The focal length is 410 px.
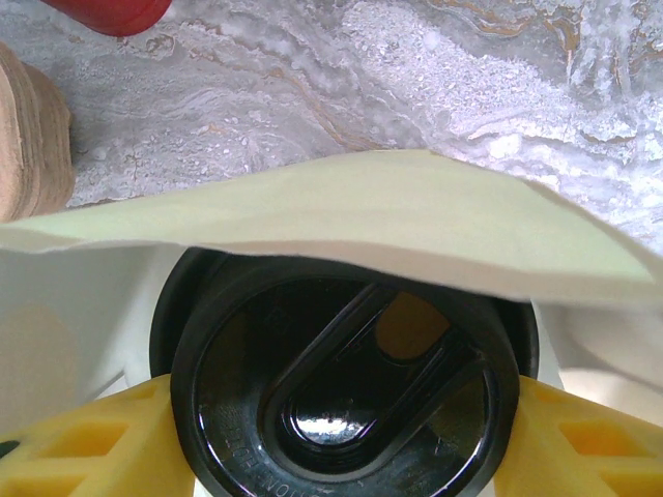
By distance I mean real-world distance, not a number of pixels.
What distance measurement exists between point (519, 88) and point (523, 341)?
258mm

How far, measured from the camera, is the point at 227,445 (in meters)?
0.082

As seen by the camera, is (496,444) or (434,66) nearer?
(496,444)

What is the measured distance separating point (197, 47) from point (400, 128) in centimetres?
16.0

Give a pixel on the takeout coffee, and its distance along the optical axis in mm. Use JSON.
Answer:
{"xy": [341, 393], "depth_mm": 84}

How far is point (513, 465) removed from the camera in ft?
0.267

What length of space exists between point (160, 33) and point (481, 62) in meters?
0.233

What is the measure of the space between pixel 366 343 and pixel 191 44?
0.961ft

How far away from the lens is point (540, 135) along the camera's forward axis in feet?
0.972

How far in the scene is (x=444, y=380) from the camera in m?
0.079

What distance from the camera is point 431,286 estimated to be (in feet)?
0.236

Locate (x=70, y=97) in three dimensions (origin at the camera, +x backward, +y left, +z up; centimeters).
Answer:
(-30.4, 20.1, 11.5)

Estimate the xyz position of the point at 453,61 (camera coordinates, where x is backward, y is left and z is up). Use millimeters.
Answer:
(-289, -83, 134)

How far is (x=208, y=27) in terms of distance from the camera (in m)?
0.291

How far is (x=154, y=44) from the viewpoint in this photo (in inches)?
11.59

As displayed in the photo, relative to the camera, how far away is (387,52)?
0.949 feet

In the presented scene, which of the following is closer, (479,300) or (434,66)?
(479,300)

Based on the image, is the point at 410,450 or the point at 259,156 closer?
the point at 410,450
